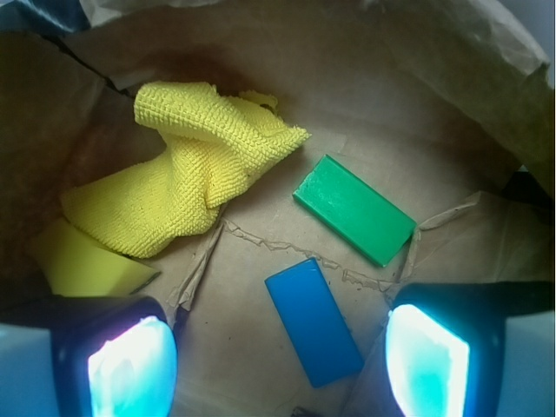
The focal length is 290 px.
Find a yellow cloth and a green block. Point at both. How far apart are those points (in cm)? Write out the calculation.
Yellow cloth: pixel (182, 174), depth ≈ 13.7 cm
Green block: pixel (351, 209), depth ≈ 14.7 cm
Difference across the image ≈ 8.6 cm
Depth difference = 14.7 − 13.7 = 1.0 cm
Total distance = √(difference across the image² + depth difference²) = √(8.6² + 1.0²) = 8.7 cm
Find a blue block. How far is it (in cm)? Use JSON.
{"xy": [313, 321], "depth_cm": 14.6}
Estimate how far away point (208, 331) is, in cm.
16.4
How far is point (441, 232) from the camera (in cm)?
13.9
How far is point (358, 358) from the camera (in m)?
0.142
